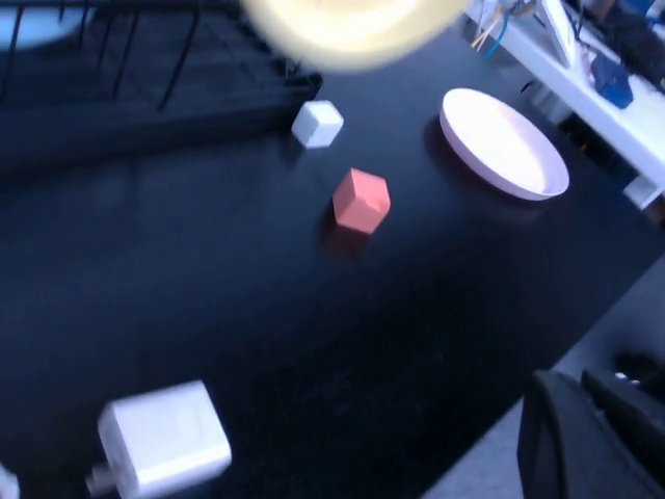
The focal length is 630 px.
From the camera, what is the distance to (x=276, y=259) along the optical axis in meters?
0.484

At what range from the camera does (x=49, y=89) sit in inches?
18.02

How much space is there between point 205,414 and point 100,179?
206mm

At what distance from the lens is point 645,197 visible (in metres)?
1.230

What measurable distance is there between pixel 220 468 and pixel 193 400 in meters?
0.038

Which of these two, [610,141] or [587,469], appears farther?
[610,141]

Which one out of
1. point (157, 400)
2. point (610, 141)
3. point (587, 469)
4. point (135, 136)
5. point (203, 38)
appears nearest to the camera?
point (587, 469)

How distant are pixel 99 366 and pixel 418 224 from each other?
351 millimetres

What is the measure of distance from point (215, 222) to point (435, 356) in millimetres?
203

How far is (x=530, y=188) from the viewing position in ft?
2.592

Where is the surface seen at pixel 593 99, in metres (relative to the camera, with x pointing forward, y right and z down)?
(1.241, 0.520, -0.312)

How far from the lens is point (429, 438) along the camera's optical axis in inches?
17.43

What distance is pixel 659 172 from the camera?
120.0 cm

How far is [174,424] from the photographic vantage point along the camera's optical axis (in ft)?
1.057

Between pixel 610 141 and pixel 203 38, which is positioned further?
pixel 610 141

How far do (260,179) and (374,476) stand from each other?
0.265 m

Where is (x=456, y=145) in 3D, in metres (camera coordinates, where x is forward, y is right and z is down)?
(0.755, 0.153, -0.136)

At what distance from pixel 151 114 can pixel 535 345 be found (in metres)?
0.391

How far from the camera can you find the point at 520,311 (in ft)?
1.980

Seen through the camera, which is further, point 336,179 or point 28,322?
point 336,179

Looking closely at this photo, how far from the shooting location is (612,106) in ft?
4.174

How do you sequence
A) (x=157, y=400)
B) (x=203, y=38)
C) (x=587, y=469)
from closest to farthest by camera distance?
(x=587, y=469)
(x=157, y=400)
(x=203, y=38)

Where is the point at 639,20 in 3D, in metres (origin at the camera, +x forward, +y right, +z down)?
(1.832, 0.901, -0.690)
